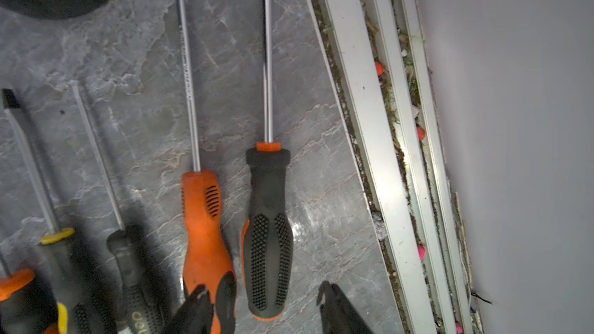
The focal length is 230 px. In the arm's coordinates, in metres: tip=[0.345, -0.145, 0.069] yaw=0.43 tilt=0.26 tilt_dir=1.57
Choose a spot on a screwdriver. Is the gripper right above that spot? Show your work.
Screwdriver: at (267, 235)
Going straight down, the gripper lands at: (258, 257)
Gap right in the image ≈ 0.005 m
Gap up in the image ≈ 0.011 m
Image right, in the arm's axes = (cos(yaw), sin(yaw)) = (cos(0.43), sin(0.43)) = (0.909, 0.417)
Image up, in the arm's axes = (-sin(yaw), cos(yaw)) = (-0.417, 0.909)
Move = gap right × image right + gap up × image up = 0.005 × (0.909, 0.417) + 0.011 × (-0.417, 0.909) = (0.000, 0.012) m
New position = tip + move = (0.345, -0.145) + (0.000, 0.012) = (0.345, -0.133) m
Distance to move = √(0.000² + 0.012²) = 0.012 m
Lined up (within 0.02 m)? 0.012 < 0.02, so yes
